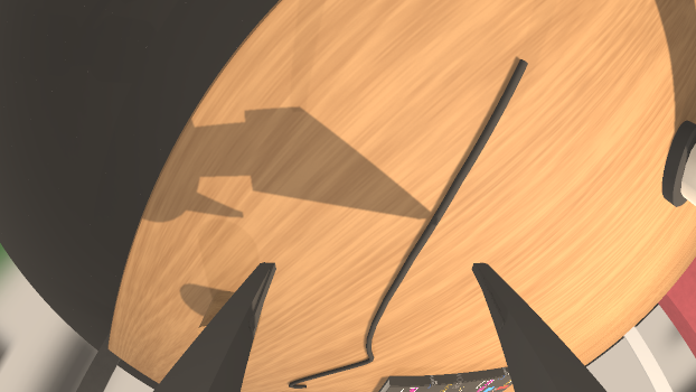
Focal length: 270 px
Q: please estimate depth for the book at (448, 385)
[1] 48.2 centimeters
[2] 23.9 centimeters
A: [2]
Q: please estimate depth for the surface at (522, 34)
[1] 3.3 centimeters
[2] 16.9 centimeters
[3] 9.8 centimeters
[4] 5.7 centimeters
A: [3]
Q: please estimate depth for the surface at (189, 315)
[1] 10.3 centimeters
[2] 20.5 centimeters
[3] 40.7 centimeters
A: [2]
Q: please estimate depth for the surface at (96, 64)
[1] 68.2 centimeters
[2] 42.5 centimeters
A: [1]
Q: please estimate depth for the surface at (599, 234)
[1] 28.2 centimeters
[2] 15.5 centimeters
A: [2]
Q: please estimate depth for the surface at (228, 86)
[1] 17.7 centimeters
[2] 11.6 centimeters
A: [2]
